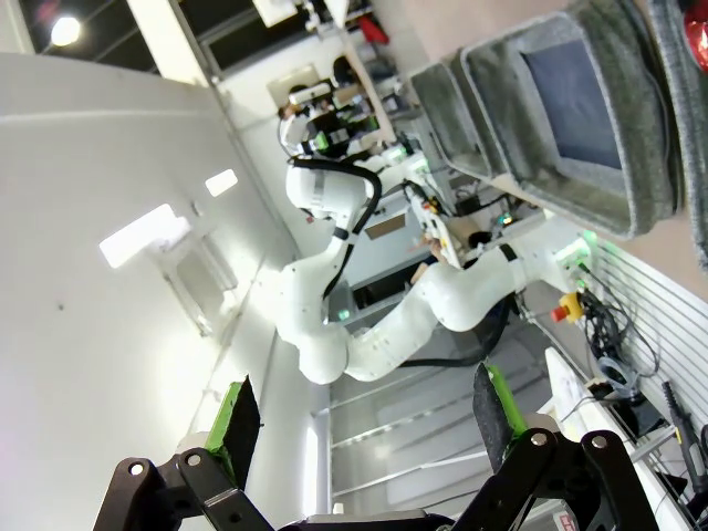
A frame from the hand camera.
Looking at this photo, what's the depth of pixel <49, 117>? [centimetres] It's about 184.0 cm away.
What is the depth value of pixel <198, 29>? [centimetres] Depth: 482.2 cm.
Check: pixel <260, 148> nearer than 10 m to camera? yep
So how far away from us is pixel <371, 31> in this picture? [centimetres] The camera is 463.1 cm from pixel <371, 31>.
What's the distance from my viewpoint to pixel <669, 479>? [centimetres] It's about 59.2 cm away.
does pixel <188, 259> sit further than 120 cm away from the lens yep
